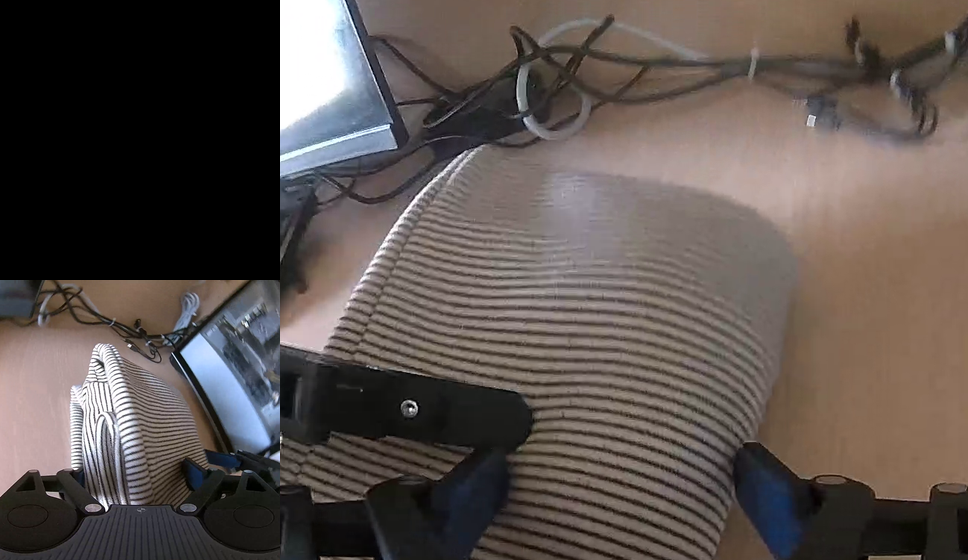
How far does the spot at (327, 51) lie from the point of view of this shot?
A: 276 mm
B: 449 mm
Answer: A
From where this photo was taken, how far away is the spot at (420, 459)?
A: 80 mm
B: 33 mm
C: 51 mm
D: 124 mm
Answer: D
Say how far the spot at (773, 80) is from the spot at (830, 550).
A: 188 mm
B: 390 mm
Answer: B
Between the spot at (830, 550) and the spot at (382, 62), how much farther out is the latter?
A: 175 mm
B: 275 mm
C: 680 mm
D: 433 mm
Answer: D
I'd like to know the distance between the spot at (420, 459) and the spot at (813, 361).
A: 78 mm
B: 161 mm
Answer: B
